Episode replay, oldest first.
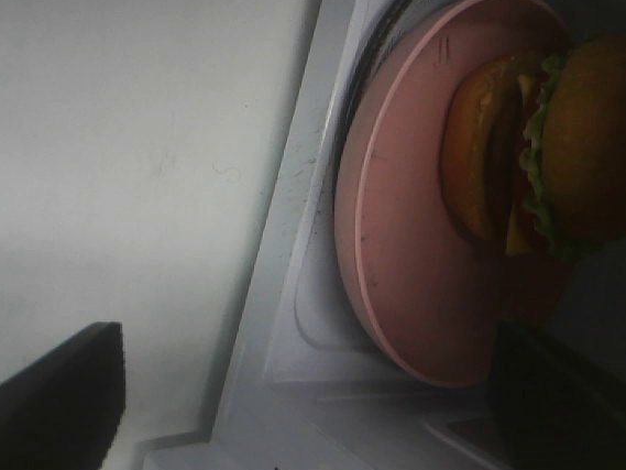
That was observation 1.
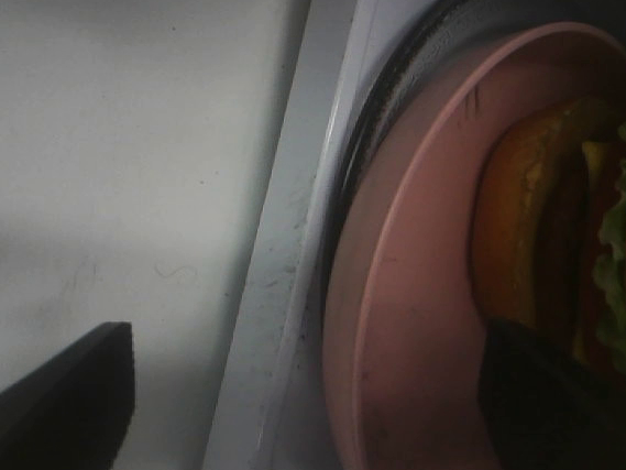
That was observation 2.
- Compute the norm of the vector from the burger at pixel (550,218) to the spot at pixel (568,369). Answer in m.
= 0.122
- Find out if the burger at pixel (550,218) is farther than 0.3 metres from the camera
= Nope
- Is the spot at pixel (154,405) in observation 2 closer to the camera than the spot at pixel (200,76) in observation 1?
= Yep
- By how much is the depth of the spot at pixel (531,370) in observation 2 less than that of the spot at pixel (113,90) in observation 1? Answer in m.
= 0.128
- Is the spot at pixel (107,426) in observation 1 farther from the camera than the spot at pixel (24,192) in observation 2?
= Nope
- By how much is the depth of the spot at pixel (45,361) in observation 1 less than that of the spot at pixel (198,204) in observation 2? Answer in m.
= 0.087
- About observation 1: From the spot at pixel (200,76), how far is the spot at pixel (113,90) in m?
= 0.041
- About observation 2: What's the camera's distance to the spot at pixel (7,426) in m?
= 0.077
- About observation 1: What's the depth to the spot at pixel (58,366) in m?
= 0.094
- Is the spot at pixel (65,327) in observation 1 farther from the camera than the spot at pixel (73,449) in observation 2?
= Yep
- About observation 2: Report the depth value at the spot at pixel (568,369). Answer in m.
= 0.096
